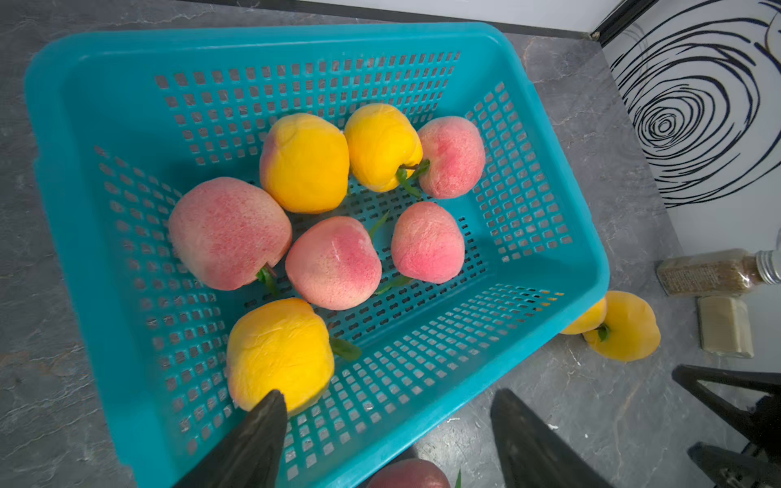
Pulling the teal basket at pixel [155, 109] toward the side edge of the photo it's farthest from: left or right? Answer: right
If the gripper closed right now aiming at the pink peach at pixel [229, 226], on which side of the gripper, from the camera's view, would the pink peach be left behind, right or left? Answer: left
